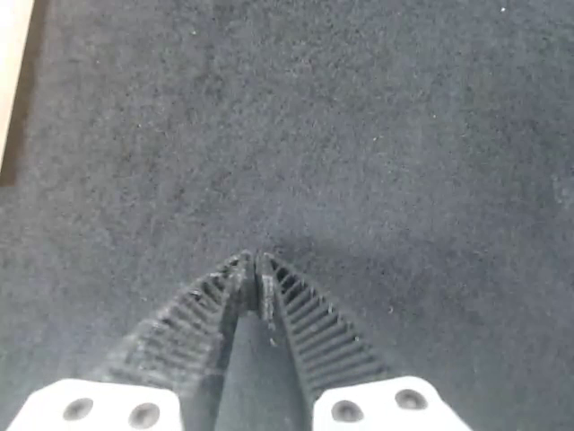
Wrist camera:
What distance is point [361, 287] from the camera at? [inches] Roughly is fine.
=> 5
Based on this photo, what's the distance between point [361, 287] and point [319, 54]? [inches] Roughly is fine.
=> 3
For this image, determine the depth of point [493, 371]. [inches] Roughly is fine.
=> 5
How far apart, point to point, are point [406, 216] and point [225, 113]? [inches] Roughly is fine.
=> 3
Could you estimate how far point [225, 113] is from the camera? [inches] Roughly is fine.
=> 5
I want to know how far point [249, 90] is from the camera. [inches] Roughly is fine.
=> 5
